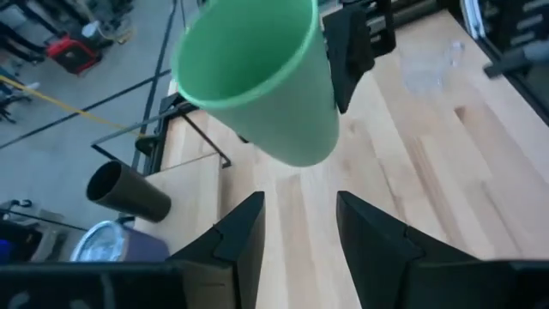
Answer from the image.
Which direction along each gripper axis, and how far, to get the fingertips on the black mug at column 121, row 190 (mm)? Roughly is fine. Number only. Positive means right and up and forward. [-257, -143, 296]
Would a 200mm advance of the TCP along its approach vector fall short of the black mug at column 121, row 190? Yes
